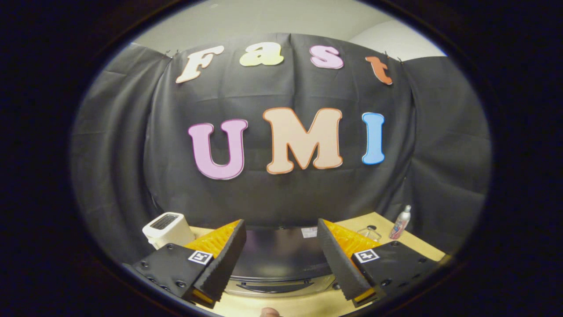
- Tell me how far into the scene point [331, 102] sits, measured from the camera. Round it.
- 60 cm
- What's the distance to point [316, 104] from the camera position? Round it.
- 60 cm
- At what distance from the camera does point [321, 217] appear? Round it.
- 72 cm
- For point [370, 208] and point [316, 150], whose distance to the camera is larger?
- point [370, 208]
- How far away from the viewer does point [267, 189] sit? Round it.
- 66 cm
- How much distance separates the camera from point [325, 217]? Round it.
- 72 cm
